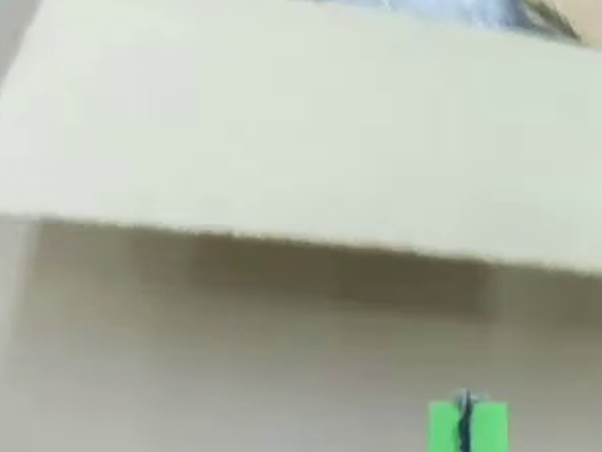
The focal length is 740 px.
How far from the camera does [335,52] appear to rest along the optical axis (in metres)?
0.297

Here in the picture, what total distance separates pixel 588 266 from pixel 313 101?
0.120m

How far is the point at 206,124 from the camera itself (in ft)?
0.880

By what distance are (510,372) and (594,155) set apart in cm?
12.1

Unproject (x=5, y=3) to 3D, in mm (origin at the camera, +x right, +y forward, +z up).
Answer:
(-195, 435, 142)

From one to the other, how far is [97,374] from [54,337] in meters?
0.028

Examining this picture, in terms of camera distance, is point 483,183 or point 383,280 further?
point 383,280

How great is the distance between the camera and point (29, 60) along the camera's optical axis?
0.281m

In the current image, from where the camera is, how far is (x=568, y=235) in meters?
0.253

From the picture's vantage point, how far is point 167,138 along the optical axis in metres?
0.264

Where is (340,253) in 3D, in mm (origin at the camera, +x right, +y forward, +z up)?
(19, 369, -14)

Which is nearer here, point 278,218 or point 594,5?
point 278,218

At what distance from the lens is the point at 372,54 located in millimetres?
298

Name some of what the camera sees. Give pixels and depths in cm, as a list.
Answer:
- box (385, 122): 27.7 cm

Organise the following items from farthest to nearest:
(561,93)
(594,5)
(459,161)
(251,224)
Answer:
(594,5)
(561,93)
(459,161)
(251,224)

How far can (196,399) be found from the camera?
1.071ft

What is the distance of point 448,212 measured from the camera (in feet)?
0.833

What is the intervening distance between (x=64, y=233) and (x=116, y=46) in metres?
0.115
